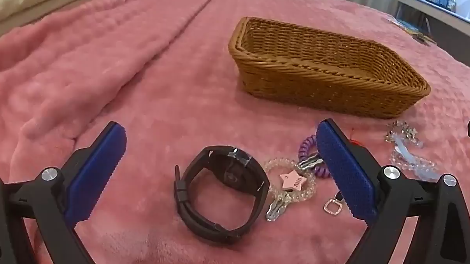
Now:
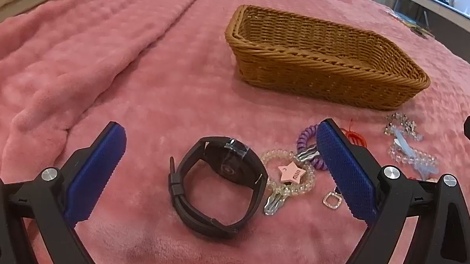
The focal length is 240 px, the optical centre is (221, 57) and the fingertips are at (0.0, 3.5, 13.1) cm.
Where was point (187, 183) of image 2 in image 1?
[192, 190]
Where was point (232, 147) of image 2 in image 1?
[235, 156]
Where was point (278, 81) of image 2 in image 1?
[280, 92]
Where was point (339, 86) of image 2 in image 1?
[340, 96]
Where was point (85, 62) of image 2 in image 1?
[92, 72]
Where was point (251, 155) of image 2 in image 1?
[254, 163]
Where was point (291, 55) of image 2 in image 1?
[293, 66]
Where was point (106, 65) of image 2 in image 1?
[112, 76]
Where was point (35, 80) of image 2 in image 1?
[42, 89]
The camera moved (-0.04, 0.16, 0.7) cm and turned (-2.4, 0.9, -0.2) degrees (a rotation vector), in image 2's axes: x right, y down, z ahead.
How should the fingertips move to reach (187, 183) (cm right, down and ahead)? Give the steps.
Match in image 1: (192, 190)
Lens distortion: too large to triangulate
Depth ≈ 15.7 cm
Right of the camera ≈ -2.5 cm
Down from the camera ≈ 9.2 cm
Offset = (right, down, depth) - fingertips = (-2.5, 9.2, 15.7) - (0.0, 3.5, 13.1) = (-2.5, 5.7, 2.6) cm
If I closed now, would that point be between the fingertips? no
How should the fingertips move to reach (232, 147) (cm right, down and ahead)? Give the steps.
Match in image 1: (235, 156)
Lens distortion: small
With the camera's turn undone = (235, 156) rotated by (2.4, -0.9, 0.2) degrees = (231, 144)
Parallax in y = 144 - 147 = -3 px, too small to triangulate
Depth ≈ 15.1 cm
Right of the camera ≈ 0.7 cm
Down from the camera ≈ 6.0 cm
Offset = (right, down, depth) - fingertips = (0.7, 6.0, 15.1) - (0.0, 3.5, 13.1) = (0.7, 2.5, 2.0) cm
If I closed now, would that point be between the fingertips? no
